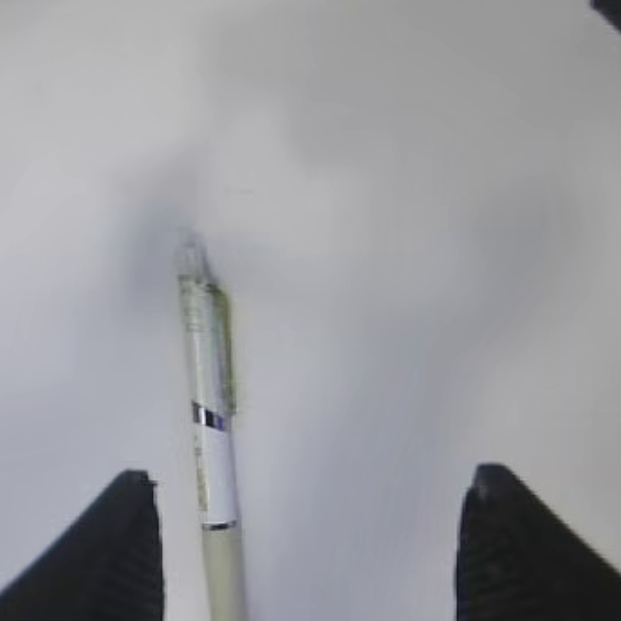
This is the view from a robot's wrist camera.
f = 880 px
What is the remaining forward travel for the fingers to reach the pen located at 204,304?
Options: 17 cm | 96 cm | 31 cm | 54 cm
17 cm
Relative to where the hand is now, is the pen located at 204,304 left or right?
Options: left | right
left
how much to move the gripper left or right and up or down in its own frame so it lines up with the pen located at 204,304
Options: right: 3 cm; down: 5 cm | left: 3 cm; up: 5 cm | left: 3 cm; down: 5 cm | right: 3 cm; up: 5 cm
left: 3 cm; down: 5 cm
